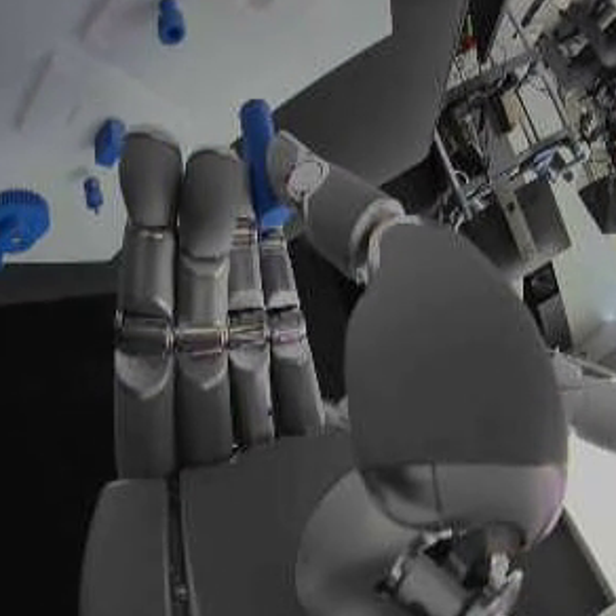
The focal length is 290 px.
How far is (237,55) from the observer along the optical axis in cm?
15.2

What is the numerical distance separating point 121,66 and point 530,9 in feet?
7.910

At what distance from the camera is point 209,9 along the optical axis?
0.366 ft

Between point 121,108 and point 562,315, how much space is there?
4.184m

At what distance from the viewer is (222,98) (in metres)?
0.184

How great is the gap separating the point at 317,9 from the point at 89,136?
0.167 meters

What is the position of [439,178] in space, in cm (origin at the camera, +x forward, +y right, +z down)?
(131.6, 69.0, -53.4)

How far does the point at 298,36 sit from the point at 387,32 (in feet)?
0.280

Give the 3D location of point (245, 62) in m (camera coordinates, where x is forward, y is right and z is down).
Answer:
(0.160, -0.044, -0.132)

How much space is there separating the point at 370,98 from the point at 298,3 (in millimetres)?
169

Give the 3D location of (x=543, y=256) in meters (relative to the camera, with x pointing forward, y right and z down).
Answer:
(1.021, 1.079, -0.162)

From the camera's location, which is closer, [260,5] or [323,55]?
[260,5]

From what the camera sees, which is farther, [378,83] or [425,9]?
[378,83]

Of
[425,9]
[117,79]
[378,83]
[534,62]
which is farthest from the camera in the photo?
[534,62]

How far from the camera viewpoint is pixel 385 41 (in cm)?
19.5

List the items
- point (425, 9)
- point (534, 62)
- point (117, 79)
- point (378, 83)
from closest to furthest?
point (117, 79)
point (425, 9)
point (378, 83)
point (534, 62)

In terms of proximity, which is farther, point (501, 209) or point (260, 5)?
point (501, 209)

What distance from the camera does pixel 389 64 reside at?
229 millimetres

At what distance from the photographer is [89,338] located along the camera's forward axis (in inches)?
16.10

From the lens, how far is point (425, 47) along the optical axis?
0.219m

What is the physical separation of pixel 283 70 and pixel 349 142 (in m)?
0.196

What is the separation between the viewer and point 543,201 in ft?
3.367

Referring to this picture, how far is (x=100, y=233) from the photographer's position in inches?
10.16
